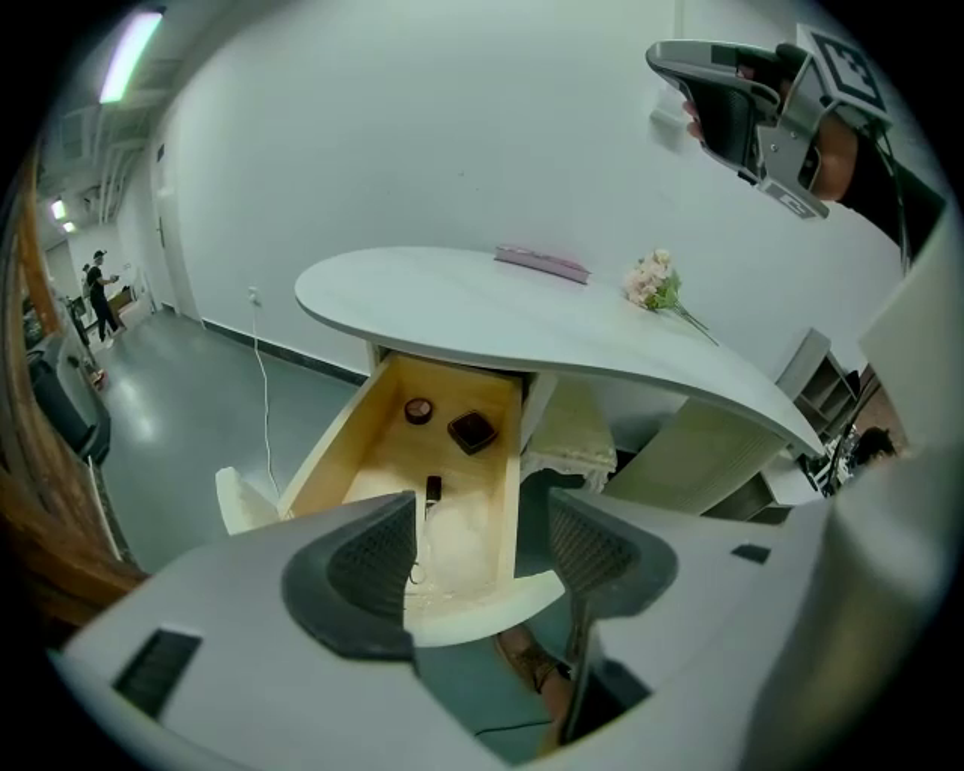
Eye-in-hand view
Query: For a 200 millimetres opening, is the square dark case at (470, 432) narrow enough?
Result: Yes.
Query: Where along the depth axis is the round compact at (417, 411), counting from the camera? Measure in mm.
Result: ~384 millimetres.
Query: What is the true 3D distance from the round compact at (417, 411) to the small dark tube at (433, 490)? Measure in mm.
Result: ~142 millimetres.
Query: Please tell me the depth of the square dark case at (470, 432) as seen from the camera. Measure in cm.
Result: ~36.6 centimetres.
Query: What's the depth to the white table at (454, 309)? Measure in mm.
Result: ~217 millimetres.
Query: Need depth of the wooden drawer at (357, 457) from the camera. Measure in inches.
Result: ~11.2 inches.
